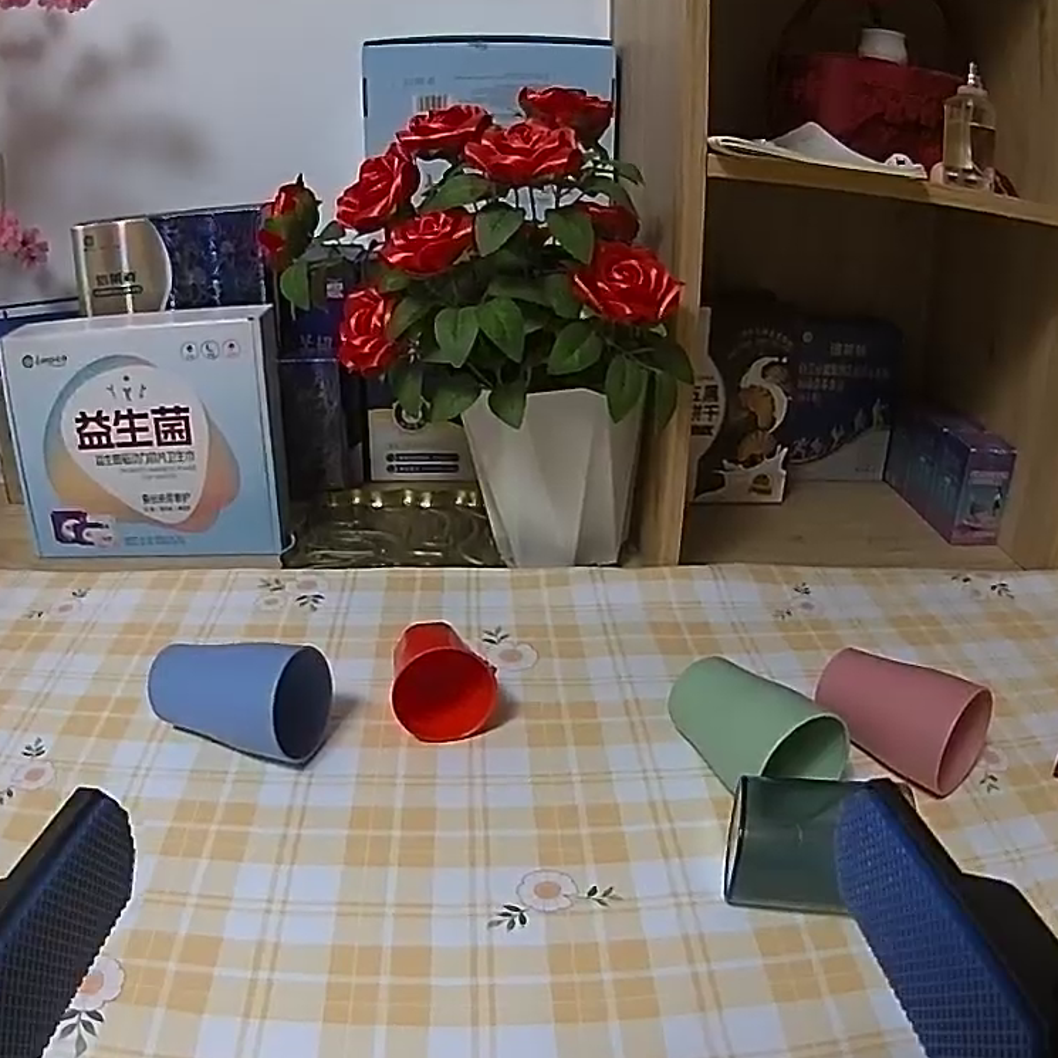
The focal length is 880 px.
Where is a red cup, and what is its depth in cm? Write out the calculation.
Pixel: (440, 688)
Opposite edges: (392, 682), (496, 682)
Span in pixels = 496 - 392 = 104 px
Physical span ~ 6.7 cm
Distance = focal length * physical span / span in pixels = 880 * 6.7 / 104 = 56.7 cm
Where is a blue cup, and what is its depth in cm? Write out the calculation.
Pixel: (243, 695)
Opposite edges: (235, 748), (243, 642)
Span in pixels = sqrt((243 - 235)**2 + (748 - 642)**2) = 106 px
Physical span ~ 6.5 cm
Distance = focal length * physical span / span in pixels = 880 * 6.5 / 106 = 54.0 cm
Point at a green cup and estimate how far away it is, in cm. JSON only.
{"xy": [740, 720], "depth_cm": 47.7}
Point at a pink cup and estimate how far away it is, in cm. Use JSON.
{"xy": [922, 720], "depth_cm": 47.0}
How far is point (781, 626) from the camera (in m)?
0.680
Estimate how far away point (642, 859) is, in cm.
45.4
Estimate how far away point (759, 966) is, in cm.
38.0
